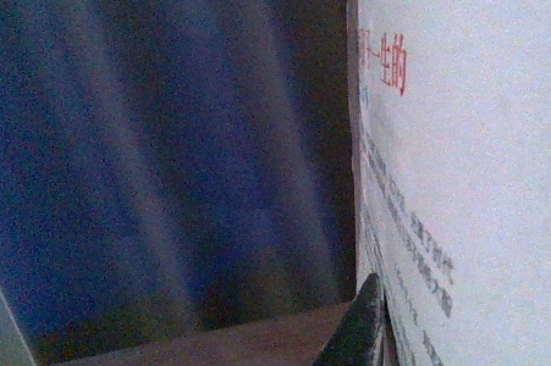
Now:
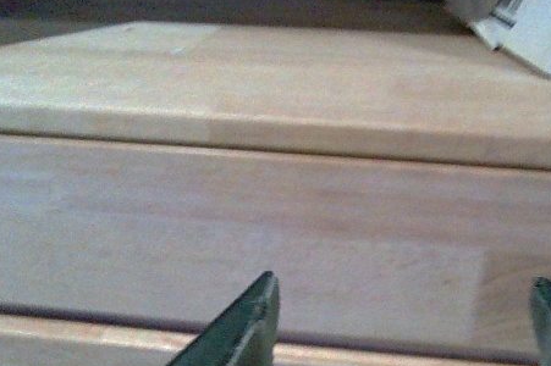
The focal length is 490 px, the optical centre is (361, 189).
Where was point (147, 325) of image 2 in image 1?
out of view
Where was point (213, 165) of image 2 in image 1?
out of view
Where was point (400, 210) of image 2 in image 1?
out of view
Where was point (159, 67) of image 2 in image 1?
out of view
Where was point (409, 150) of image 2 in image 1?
out of view
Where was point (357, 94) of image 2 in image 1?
out of view
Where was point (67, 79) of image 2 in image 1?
out of view
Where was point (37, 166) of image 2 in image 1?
out of view
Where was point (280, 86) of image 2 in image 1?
out of view
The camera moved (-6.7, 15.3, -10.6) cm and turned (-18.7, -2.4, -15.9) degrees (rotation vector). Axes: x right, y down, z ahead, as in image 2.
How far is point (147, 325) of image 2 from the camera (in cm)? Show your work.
In image 1: out of view, so can't triangulate
Depth ≈ 33.6 cm
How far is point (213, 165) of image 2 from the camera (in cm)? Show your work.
In image 1: out of view, so can't triangulate
Depth ≈ 25.1 cm
